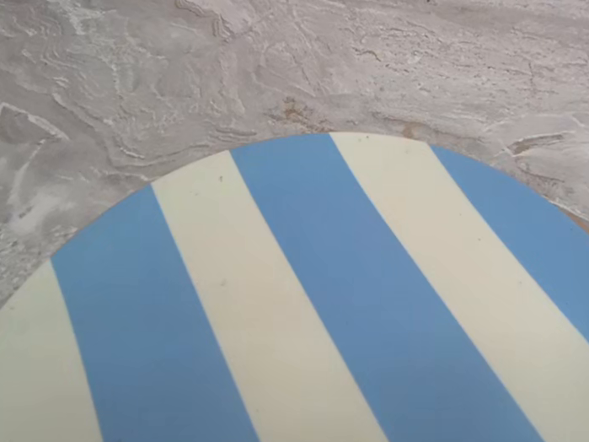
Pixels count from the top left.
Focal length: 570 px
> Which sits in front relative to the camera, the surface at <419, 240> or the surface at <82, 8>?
surface at <419, 240>
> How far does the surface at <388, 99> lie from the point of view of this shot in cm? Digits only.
24.0
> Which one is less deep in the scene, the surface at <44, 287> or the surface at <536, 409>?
surface at <536, 409>
